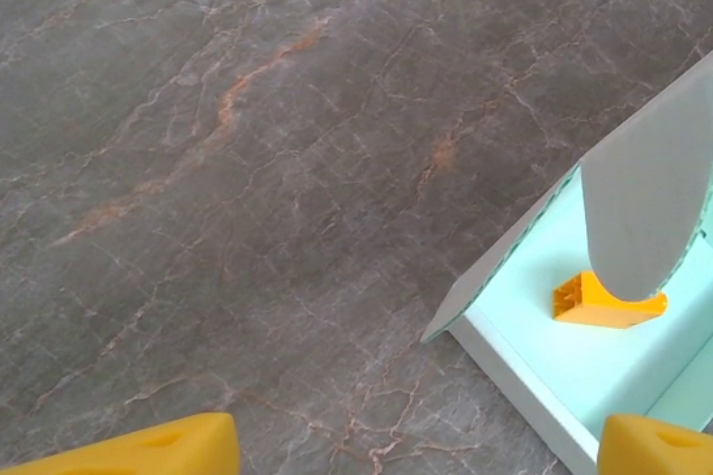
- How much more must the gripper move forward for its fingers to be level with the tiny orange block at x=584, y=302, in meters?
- 0.12 meters from the fingertips.
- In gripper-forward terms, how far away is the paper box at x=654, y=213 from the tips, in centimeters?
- 1 centimeter forward.
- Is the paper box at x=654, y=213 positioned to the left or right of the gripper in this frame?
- Right, as far as I can tell.
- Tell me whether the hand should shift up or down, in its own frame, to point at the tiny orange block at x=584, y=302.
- It's down in the gripper's frame.
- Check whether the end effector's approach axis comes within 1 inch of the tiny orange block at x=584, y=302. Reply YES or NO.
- NO.
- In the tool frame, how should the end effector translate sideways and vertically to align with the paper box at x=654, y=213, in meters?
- It's 0.04 meters right and 0.04 meters up in the gripper's frame.
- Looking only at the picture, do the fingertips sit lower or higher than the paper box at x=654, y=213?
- The fingertips are lower in the picture.
